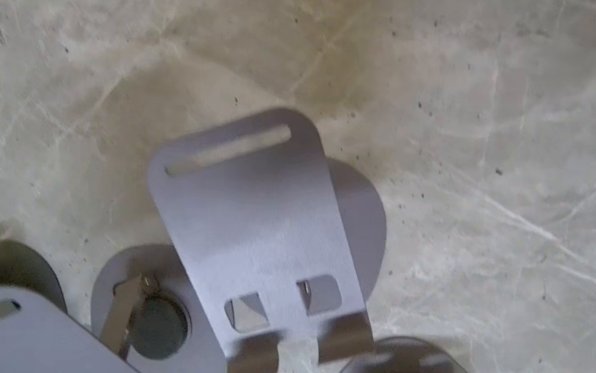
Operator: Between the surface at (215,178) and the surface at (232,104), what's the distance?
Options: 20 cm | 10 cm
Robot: 10 cm
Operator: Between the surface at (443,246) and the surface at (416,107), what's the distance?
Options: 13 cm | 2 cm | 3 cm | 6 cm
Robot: 6 cm
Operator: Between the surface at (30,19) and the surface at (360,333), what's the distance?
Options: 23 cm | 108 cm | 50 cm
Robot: 23 cm
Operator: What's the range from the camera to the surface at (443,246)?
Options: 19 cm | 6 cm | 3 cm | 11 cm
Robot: 19 cm
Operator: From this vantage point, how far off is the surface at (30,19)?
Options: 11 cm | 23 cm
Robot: 23 cm
